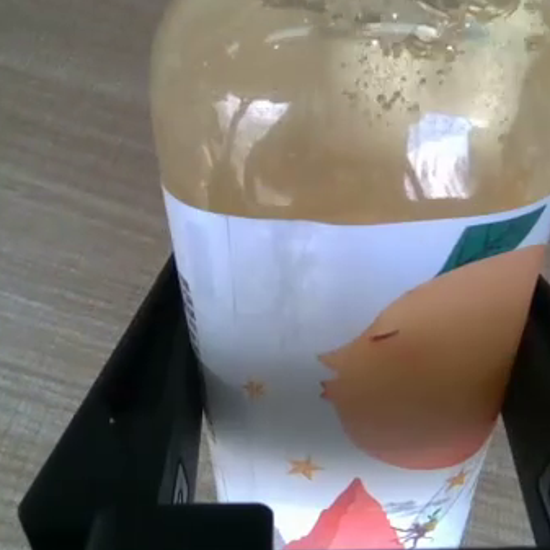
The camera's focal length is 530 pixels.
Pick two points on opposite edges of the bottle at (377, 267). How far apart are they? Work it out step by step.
Actual span ~ 5.5 cm
Opposite edges: (178, 267), (541, 267)
Span in pixels = 541 - 178 = 363 px
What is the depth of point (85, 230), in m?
0.19
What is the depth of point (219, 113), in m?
0.07
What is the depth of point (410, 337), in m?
0.08
